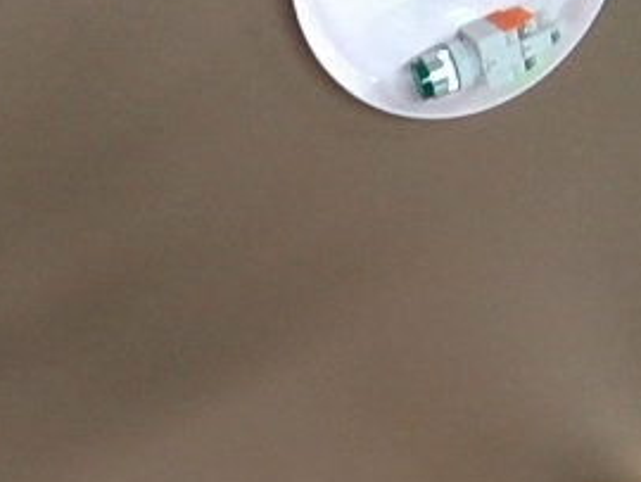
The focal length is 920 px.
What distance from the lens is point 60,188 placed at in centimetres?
57.0

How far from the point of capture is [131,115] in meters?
0.562

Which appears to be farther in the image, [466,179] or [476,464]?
[476,464]

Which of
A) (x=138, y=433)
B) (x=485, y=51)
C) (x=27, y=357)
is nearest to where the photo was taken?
(x=485, y=51)

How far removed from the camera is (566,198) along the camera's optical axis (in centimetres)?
64.2

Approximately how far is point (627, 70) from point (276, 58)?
218 mm

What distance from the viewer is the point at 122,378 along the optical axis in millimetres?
630

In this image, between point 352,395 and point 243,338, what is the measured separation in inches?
3.76

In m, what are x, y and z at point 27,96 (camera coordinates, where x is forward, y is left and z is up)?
(0.545, 0.175, 0.087)

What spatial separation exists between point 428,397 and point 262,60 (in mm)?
276

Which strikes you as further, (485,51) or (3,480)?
(3,480)

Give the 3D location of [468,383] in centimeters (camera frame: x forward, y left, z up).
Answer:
(68.6, -10.6, -10.5)

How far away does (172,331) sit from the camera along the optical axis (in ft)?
2.042

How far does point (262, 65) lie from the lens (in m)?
0.568

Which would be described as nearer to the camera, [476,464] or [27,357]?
[27,357]

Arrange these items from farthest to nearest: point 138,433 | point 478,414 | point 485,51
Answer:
1. point 478,414
2. point 138,433
3. point 485,51

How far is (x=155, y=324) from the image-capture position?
618 mm

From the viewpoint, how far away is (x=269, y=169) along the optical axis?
23.35 inches

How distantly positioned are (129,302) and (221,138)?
12.6 cm

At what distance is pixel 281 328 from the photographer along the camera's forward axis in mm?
639

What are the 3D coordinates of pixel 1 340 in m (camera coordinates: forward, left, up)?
(0.600, 0.217, -0.066)

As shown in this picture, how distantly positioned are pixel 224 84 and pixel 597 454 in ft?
1.348

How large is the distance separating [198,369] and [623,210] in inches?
11.92
